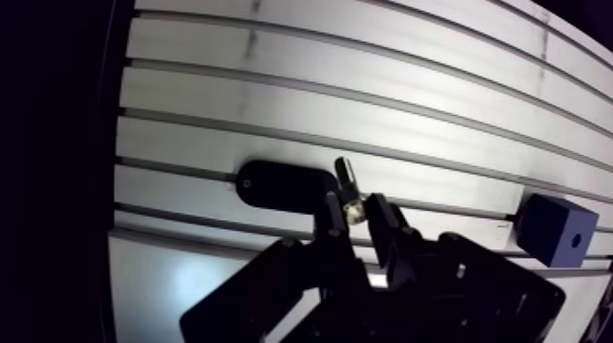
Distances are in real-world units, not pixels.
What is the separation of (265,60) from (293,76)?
30mm

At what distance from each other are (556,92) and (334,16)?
30.4cm

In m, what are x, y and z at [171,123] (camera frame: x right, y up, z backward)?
(-0.119, 0.050, -0.324)

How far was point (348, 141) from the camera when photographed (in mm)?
347

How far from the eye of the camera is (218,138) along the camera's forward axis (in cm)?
33.1

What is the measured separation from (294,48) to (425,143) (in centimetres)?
16.5

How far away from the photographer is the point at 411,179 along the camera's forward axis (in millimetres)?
356

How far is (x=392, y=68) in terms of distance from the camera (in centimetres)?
32.7

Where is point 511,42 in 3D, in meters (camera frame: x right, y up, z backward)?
(0.253, 0.154, -0.328)

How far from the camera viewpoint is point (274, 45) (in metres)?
0.314

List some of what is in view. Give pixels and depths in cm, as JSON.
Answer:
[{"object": "black oval fixture", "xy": [274, 182], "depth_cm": 33.5}]

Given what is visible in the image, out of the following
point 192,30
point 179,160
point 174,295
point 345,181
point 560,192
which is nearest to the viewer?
point 345,181

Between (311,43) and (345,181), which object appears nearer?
(345,181)

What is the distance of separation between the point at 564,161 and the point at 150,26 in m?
0.526

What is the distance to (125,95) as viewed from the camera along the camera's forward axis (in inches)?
12.31

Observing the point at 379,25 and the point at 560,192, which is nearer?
the point at 379,25

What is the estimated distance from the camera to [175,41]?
305 mm

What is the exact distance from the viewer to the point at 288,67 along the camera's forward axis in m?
0.320
